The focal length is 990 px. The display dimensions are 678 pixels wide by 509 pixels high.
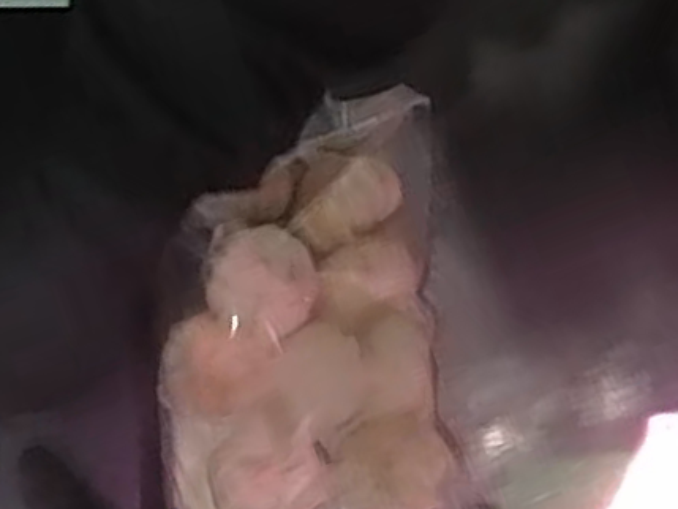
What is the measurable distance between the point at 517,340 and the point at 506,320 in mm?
13

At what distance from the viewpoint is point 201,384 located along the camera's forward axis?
0.507 metres

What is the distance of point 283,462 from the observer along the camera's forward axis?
494 mm

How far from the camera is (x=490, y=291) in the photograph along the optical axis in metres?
0.571

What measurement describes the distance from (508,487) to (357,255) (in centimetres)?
15.1

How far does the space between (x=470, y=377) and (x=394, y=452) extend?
80mm

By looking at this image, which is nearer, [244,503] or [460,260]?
[244,503]

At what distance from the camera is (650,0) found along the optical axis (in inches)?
23.45

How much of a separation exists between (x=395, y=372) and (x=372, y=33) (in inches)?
7.73

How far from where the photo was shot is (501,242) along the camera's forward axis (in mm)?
586

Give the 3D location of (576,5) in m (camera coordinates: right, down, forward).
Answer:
(0.141, -0.148, 0.599)

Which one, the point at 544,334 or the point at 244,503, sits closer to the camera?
the point at 244,503

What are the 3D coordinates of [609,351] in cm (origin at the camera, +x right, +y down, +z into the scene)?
(15.2, 5.5, 56.8)

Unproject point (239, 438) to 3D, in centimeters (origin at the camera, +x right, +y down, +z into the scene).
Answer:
(-5.1, 9.4, 50.2)

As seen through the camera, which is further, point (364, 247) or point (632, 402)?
point (632, 402)

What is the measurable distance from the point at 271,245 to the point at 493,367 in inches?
6.15

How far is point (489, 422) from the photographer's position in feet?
1.789

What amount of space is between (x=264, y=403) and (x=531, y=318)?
165mm

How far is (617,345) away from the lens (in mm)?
571

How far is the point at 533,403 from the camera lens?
0.553 metres

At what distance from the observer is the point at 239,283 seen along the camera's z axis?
1.571ft
